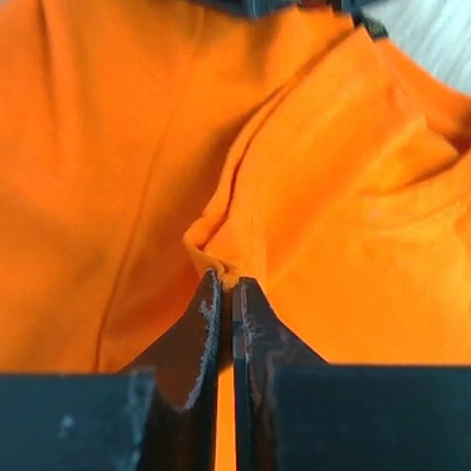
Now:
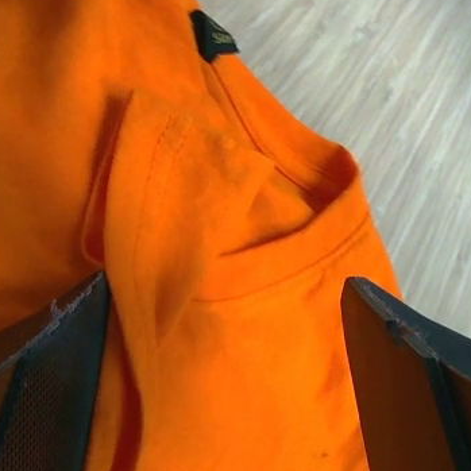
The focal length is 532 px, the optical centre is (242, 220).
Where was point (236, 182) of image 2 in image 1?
[394, 127]
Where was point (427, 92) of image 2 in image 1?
out of view
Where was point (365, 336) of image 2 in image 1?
on the gripper
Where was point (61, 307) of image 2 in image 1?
on the gripper
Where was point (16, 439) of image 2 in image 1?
on the gripper
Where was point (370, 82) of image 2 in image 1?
out of view
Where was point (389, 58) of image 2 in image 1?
out of view
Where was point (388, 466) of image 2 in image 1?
on the gripper
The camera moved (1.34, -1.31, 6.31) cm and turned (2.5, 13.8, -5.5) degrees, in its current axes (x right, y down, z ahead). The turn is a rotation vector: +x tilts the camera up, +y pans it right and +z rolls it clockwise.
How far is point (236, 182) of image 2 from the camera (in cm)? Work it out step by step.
In image 1: (394, 127)
Lens distortion: small
Without the rotation = (394, 127) rotated by (-2.5, -13.8, 5.5) degrees = (268, 162)
Parallax in x = 268 - 236 = 32 px
Pixels from centre = 268 - 242 = 26 px
Depth = (focal length × move right - pixels from centre × move ahead) / parallax = (532 × 1.34 - 26 × 6.31) / 32 = (712.88 - 164.06) / 32 = 548.82 / 32 = 17.2 cm
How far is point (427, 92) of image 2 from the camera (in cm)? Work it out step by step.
In image 1: out of view, so can't triangulate
Estimated depth ≈ 30.0 cm
